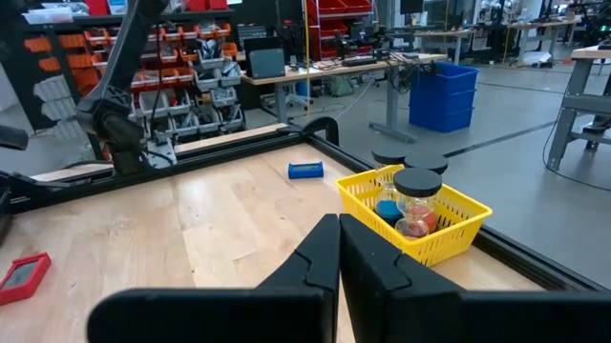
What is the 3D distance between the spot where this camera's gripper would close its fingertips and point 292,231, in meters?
0.31

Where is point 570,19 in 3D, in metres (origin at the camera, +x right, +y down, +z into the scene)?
(4.288, -2.478, 4.985)

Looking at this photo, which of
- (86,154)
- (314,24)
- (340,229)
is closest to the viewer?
(340,229)

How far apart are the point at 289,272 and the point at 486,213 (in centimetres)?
31.8

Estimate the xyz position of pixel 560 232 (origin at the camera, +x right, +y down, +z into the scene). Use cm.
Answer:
(132.6, 31.7, 159.6)

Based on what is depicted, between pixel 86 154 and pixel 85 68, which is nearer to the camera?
pixel 85 68

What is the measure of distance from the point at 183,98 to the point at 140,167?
165.2cm

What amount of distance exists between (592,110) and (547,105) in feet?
6.18

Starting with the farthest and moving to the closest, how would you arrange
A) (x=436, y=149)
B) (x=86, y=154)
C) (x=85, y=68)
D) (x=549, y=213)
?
(x=436, y=149), (x=86, y=154), (x=85, y=68), (x=549, y=213)

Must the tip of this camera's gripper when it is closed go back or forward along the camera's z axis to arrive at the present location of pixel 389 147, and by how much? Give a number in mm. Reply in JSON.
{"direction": "forward", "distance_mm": 275}

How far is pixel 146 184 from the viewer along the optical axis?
0.58 metres

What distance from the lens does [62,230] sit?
0.46 m

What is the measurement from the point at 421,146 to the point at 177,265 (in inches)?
104.06

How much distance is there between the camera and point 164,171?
0.60 meters

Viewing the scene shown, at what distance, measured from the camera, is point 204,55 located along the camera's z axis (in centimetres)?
195.5

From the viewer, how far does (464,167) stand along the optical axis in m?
2.31

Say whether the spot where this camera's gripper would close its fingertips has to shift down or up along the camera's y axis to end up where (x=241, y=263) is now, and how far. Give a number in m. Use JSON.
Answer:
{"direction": "down", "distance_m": 0.090}

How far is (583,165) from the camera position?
2184 millimetres

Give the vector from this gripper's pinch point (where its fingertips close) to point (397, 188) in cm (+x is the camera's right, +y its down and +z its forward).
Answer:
(7.8, -0.2, 19.4)

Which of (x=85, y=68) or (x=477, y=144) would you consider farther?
(x=477, y=144)

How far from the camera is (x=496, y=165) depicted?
7.530 feet

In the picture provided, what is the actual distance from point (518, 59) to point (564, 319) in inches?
259.28

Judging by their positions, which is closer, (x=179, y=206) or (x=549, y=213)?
(x=179, y=206)

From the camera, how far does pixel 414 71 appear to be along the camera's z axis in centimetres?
289.1

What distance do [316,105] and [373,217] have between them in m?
3.92

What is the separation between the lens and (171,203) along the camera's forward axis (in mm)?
505

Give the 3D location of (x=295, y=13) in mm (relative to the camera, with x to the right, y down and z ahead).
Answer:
(-151, -2082, 4053)
